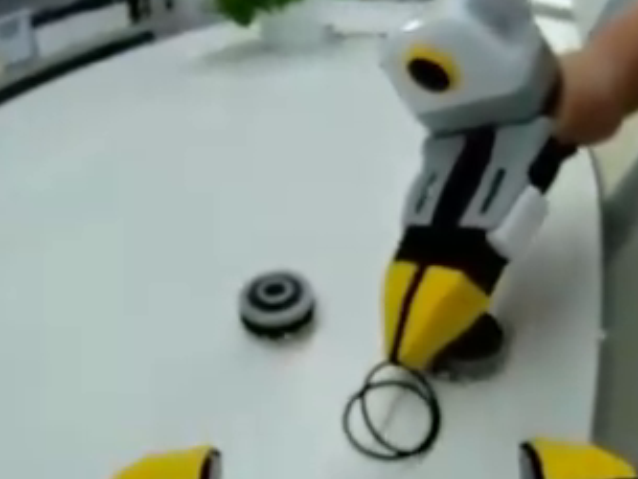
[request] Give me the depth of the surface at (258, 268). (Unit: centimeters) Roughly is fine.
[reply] Approximately 29 centimeters.
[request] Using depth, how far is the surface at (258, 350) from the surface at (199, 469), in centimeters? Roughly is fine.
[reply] roughly 14 centimeters
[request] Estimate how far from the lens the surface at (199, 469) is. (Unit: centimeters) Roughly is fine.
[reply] 9 centimeters.
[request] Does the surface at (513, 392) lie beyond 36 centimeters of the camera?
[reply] no
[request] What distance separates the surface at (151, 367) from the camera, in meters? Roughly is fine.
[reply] 0.23 meters or so.
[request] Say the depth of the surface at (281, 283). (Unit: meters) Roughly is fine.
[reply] It's roughly 0.25 meters from the lens.
